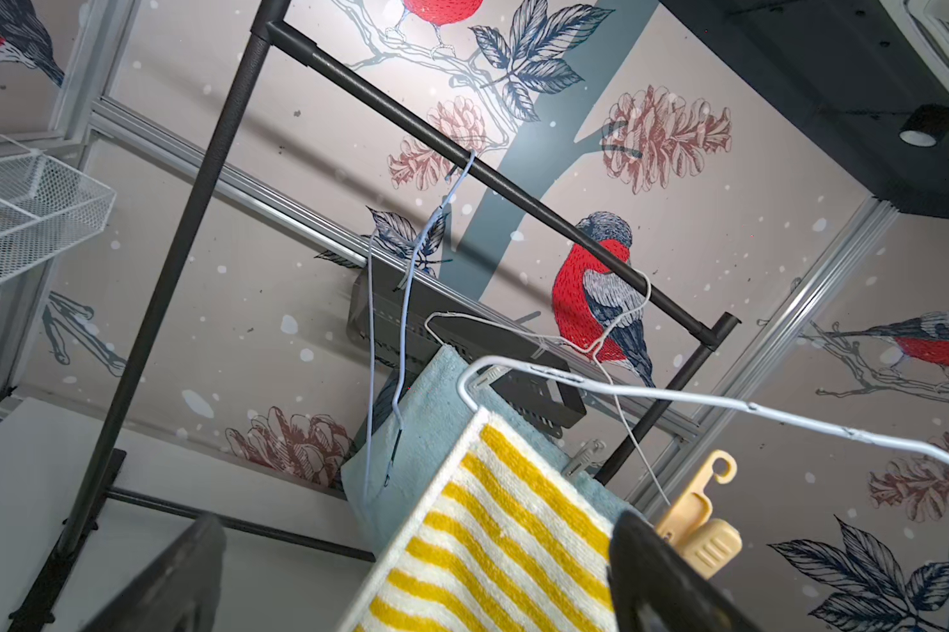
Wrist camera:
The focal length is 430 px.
The horizontal offset in the image from the tool tip to the black rack at (268, 30) is 10 centimeters to the left.
In the gripper frame, the vertical correction needed to align with the black rack at (268, 30) is 10 centimeters up.
With respect to the fingers, the striped towel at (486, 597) is located on the right.
The gripper's remaining advance to be level with the black rack at (268, 30) is 29 centimeters.
Moving straight along its axis, the tool tip reaches the level of the striped towel after 6 centimeters.
Pointing the TCP at the striped towel means moving it in the image down.
